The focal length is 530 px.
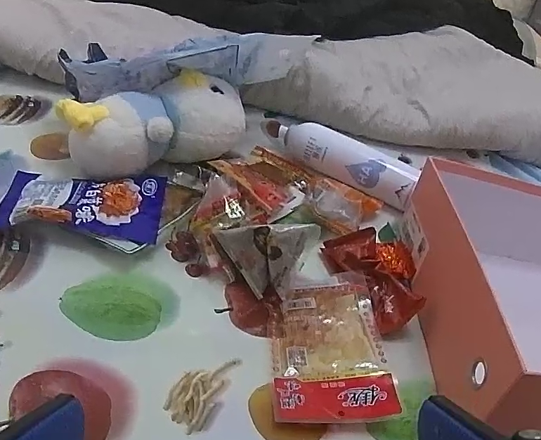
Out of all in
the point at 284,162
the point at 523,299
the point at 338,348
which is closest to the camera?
the point at 338,348

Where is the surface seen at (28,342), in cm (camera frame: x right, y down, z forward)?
(-20.6, 10.0, 40.4)

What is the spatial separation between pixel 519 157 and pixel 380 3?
0.410 metres

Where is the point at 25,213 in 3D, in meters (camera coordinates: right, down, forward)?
(-0.251, -0.011, 0.501)

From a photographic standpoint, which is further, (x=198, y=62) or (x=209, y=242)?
(x=198, y=62)

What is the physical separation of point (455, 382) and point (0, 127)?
64.1 centimetres

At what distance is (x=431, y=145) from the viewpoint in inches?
32.54

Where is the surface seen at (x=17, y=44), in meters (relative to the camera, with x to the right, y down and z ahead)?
(-0.391, -0.285, 0.728)

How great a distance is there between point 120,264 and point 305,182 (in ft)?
0.923

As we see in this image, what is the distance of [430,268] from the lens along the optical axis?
53.3 centimetres

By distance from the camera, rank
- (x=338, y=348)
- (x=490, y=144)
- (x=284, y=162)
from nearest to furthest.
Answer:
(x=338, y=348) < (x=284, y=162) < (x=490, y=144)

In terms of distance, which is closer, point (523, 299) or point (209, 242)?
point (209, 242)

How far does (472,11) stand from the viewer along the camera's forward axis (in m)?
1.555

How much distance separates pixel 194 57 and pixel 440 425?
1.849 ft

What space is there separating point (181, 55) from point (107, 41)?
0.232m

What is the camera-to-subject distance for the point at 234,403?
40.7cm

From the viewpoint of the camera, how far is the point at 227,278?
52.5 cm

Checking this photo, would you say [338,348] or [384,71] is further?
[384,71]

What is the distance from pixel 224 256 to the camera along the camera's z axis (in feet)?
1.714

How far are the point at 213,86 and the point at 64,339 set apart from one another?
1.202 ft

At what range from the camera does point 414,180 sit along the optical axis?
2.160ft

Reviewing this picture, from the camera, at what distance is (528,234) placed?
0.643 metres

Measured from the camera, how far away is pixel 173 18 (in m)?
0.839
